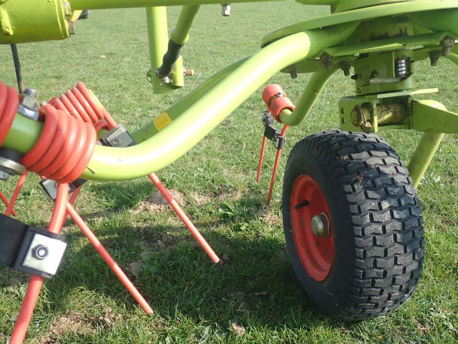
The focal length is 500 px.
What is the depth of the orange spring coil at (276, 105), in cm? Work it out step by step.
Edges: (262, 93), (282, 121)
Physical size ≈ 10.1 cm
Apparent size = √((282 − 262)² + (121 − 93)²) = 34 px
Depth = focal length × physical size ÷ apparent size = 500 × 10.1 ÷ 34 = 148.5 cm
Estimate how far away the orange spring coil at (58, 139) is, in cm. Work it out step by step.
Edges: (73, 116), (48, 178)
Physical size ≈ 6.1 cm
Apparent size = √((73 − 48)² + (178 − 116)²) = 67 px
Depth = focal length × physical size ÷ apparent size = 500 × 6.1 ÷ 67 = 45.5 cm
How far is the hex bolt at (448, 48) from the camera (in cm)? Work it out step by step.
Edges: (448, 37), (448, 56)
Physical size ≈ 2.8 cm
Apparent size = 56 − 37 = 19 px
Depth = focal length × physical size ÷ apparent size = 500 × 2.8 ÷ 19 = 73.7 cm
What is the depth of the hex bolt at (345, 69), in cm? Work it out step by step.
Edges: (345, 61), (345, 76)
Physical size ≈ 3.1 cm
Apparent size = 76 − 61 = 15 px
Depth = focal length × physical size ÷ apparent size = 500 × 3.1 ÷ 15 = 103.3 cm
